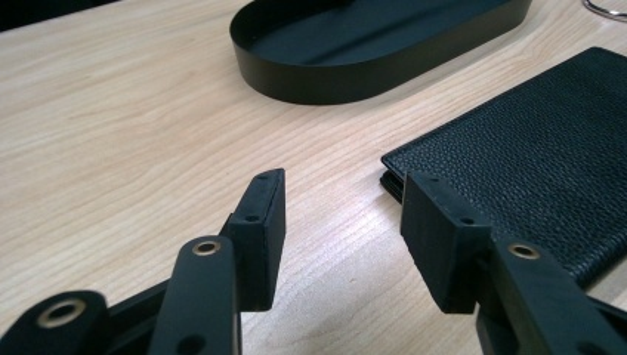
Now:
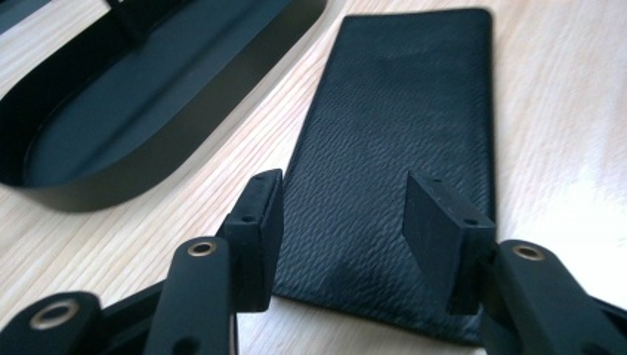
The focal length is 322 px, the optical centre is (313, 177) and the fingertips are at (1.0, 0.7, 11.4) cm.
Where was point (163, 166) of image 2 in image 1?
[359, 90]
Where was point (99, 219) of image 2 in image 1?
[304, 110]
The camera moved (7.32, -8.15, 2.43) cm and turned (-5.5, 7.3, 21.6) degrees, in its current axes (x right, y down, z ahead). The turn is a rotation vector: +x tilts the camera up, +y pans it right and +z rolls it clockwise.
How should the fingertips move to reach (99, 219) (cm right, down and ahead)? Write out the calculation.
Same point in image 1: (304, 110)
Lens distortion: small
Corrected for the turn = (304, 110) rotated by (5.5, -7.3, -21.6) degrees = (232, 93)
Parallax in x = 232 - 99 = 133 px
Pixels from centre = 232 - 313 = -81 px
Depth = (focal length * move right - pixels from centre * move ahead) / parallax = (322 * 7.32 - (-81) * 2.43) / 133 = (2357.04 - (-196.83)) / 133 = 2553.87 / 133 = 19.2 cm
Right of the camera = (x - centre x) * depth / focal length = (99 - 313) * 19.2 / 322 = -12.8 cm
Down from the camera = (y - centre y) * depth / focal length = (219 - 177) * 19.2 / 322 = 2.5 cm
From the fingertips = (right, down, depth) - fingertips = (-12.8, 2.5, 19.2) - (1.0, 0.7, 11.4) = (-13.8, 1.8, 7.8) cm
Is that point where the fingertips would close? no
